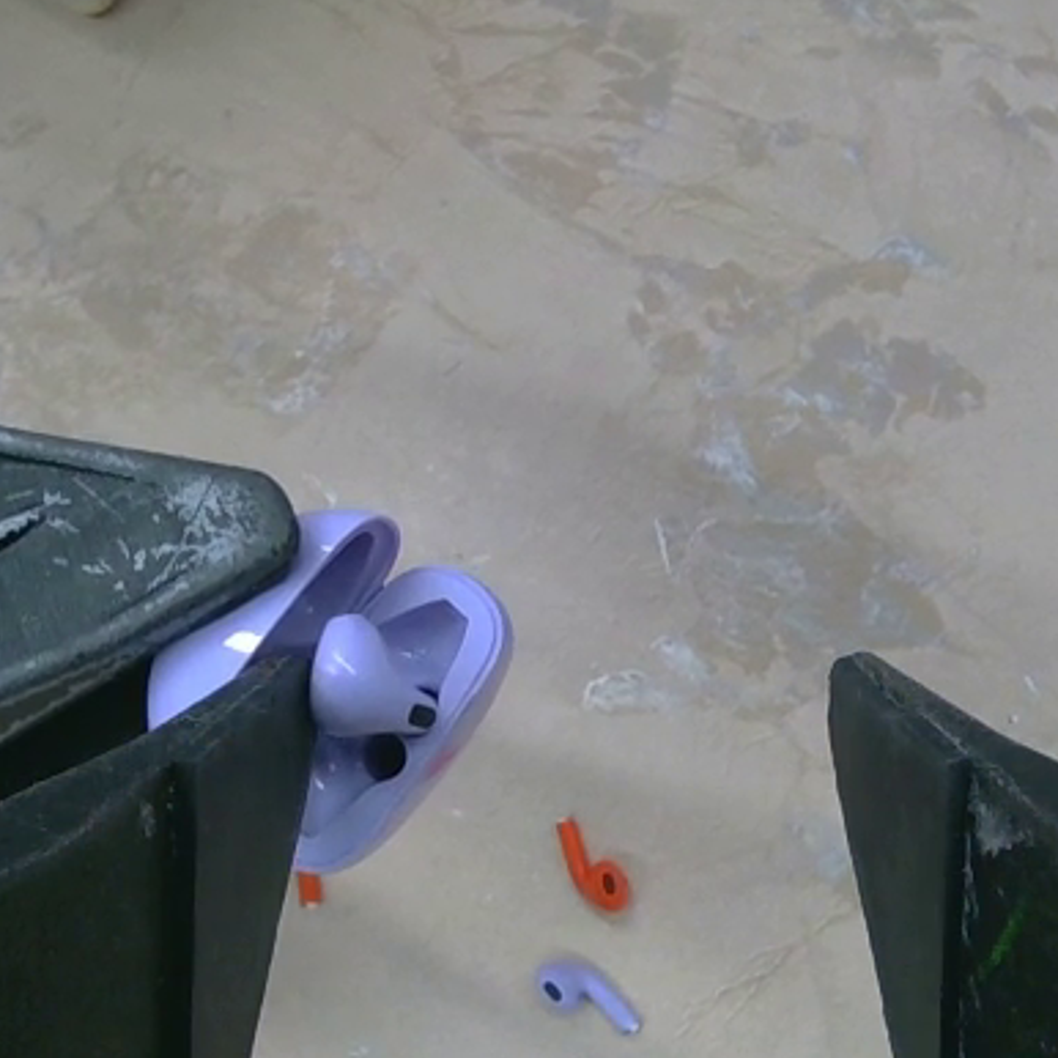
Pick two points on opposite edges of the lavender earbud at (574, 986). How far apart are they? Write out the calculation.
Physical size ≈ 2.9 cm
Edge pixels: (537, 974), (630, 1006)
Size in pixels = √((630 - 537)² + (1006 - 974)²) = 98 px
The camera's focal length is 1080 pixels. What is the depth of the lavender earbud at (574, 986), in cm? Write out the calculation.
Distance = focal length × physical size / size in pixels = 1080 × 2.9 / 98 = 32.0 cm
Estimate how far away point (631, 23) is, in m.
0.435
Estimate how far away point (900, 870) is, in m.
0.118
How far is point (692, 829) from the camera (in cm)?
33.2
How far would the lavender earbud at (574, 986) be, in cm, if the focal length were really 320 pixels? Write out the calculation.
Distance = focal length × physical size / size in pixels = 320 × 2.9 / 98 = 9.5 cm
